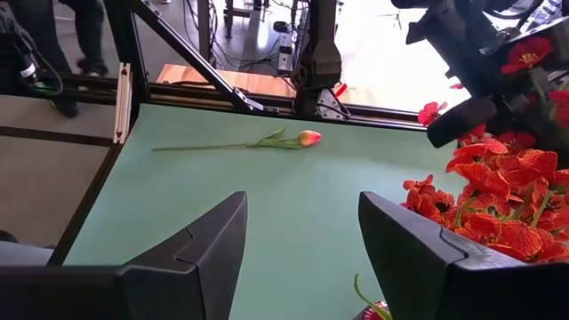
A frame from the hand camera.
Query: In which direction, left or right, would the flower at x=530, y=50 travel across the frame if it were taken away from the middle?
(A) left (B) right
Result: B
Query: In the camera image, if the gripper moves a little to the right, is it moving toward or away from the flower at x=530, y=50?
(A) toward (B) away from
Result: A
